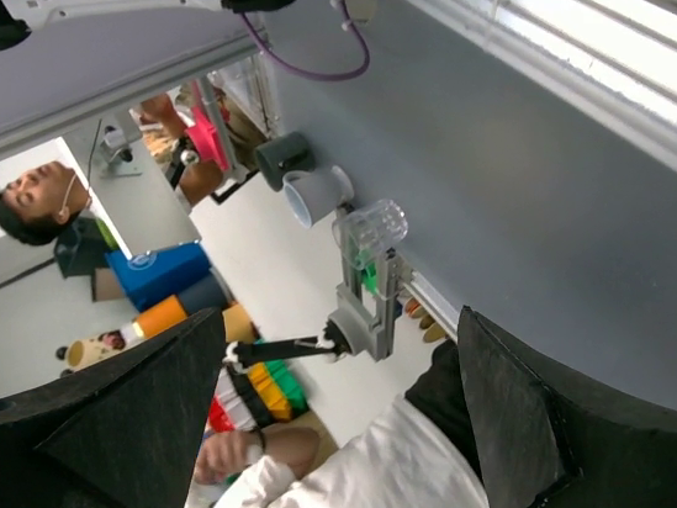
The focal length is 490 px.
Q1. Distance of pixel 635,371 from the lens in mm? Leave out the unit.
A1. 461

Q2. Distance of pixel 418,370 from the lens in mm? Leave out the unit.
A2. 2144

Q3. Distance of pixel 397,260 from the lens in mm? Leave out the unit.
A3. 814

